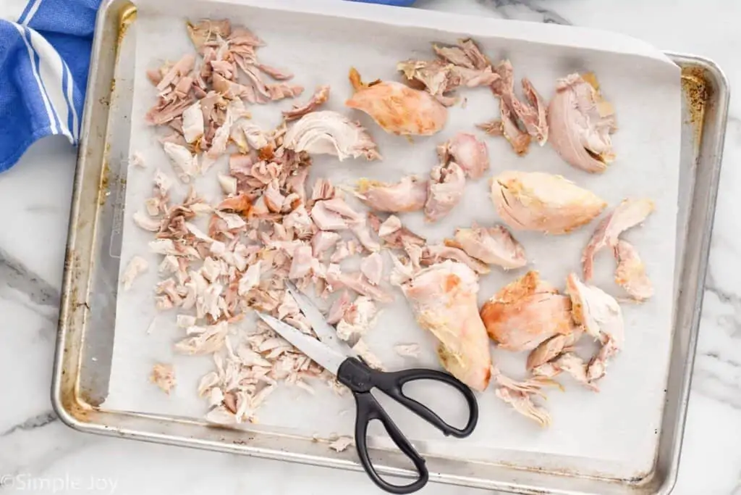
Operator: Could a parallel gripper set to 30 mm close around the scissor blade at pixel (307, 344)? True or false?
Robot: True.
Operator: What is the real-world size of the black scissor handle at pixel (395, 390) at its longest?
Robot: About 106 mm.
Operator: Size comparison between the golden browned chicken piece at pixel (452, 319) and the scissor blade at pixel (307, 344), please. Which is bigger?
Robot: The golden browned chicken piece.
